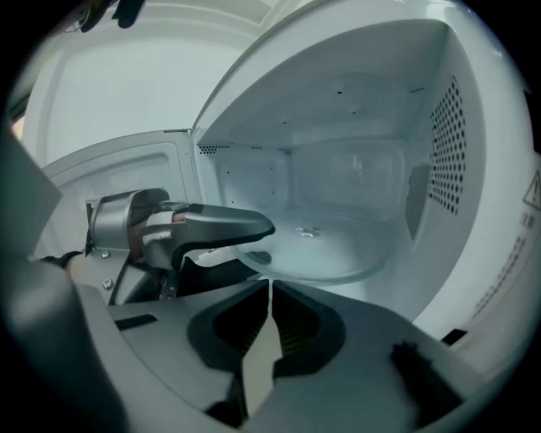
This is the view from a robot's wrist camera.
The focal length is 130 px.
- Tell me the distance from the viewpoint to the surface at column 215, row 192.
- 8.8 inches
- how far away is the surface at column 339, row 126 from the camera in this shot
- 7.5 inches
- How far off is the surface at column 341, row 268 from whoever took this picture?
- 5.5 inches
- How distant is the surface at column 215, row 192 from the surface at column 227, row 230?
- 6.4 inches
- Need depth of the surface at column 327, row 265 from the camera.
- 6.0 inches
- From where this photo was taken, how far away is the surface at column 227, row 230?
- 3.6 inches
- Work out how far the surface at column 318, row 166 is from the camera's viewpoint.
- 12.2 inches
